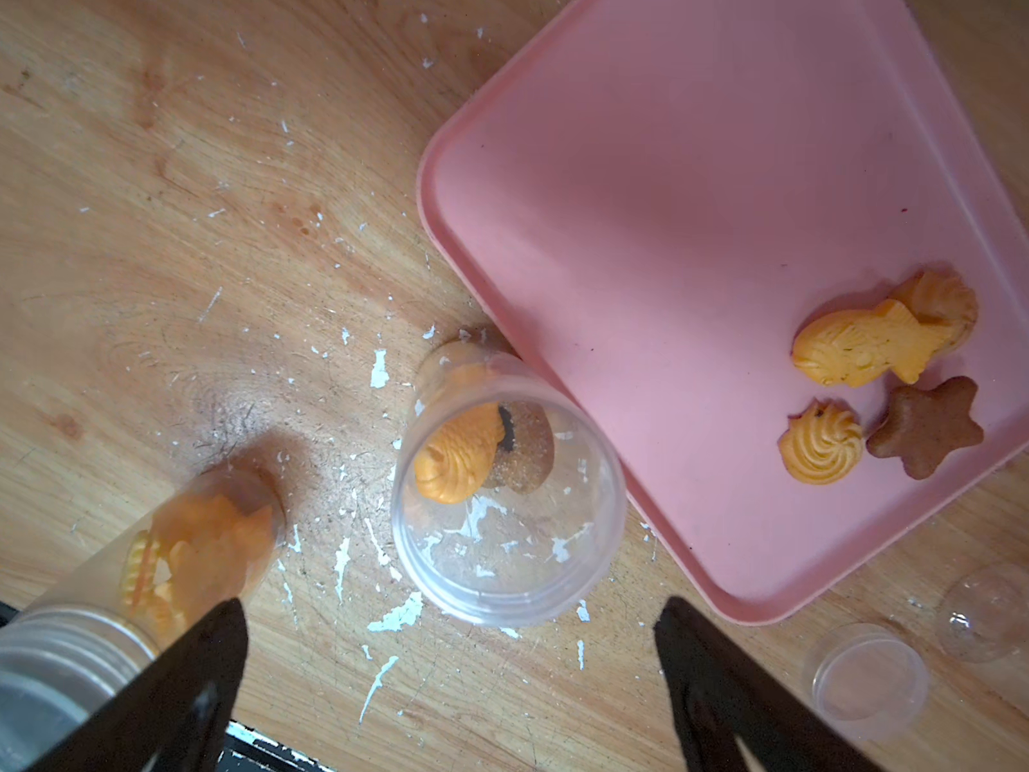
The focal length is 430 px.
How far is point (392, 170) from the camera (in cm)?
21.4
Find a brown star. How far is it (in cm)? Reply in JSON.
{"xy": [926, 427], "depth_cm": 21.7}
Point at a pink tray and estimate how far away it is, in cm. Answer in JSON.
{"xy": [707, 167], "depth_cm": 21.2}
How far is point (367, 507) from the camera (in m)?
0.25
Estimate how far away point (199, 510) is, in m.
0.20
